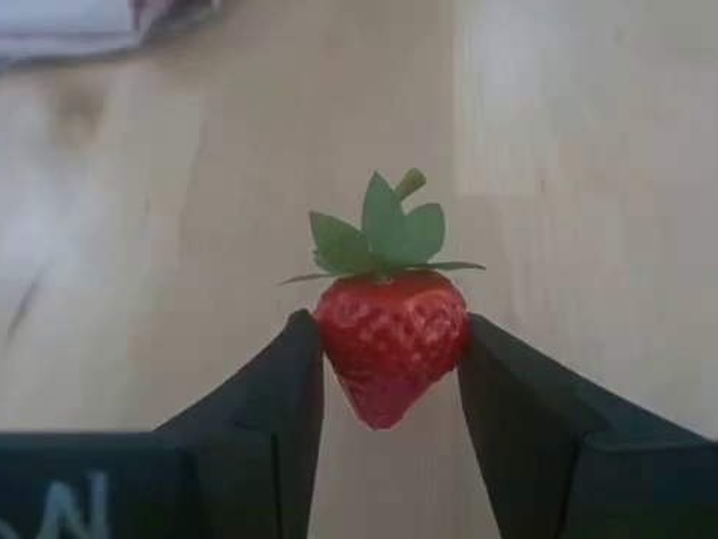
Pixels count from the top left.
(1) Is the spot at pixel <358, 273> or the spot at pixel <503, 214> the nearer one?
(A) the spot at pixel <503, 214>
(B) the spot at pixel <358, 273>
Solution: (B)
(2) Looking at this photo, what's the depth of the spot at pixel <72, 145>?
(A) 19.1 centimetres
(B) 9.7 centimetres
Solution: (A)
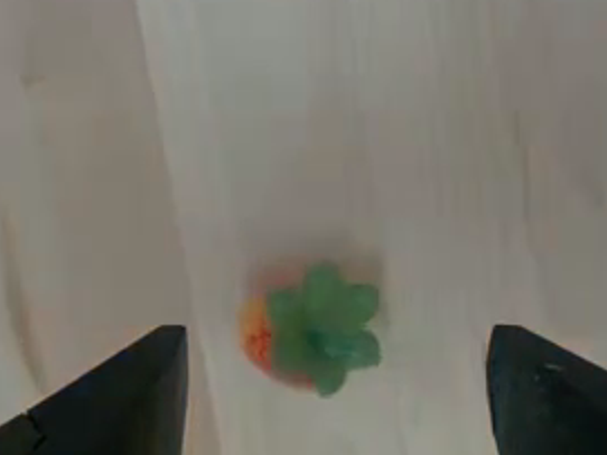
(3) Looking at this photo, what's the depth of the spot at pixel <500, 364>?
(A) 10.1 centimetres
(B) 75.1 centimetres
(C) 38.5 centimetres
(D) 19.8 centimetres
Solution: (A)
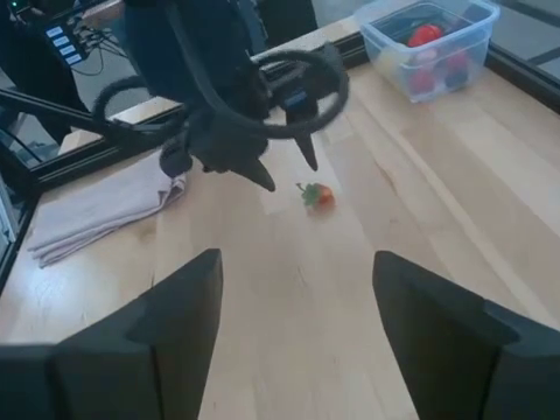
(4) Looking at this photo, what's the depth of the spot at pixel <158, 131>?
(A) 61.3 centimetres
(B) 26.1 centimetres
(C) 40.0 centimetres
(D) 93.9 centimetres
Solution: (A)
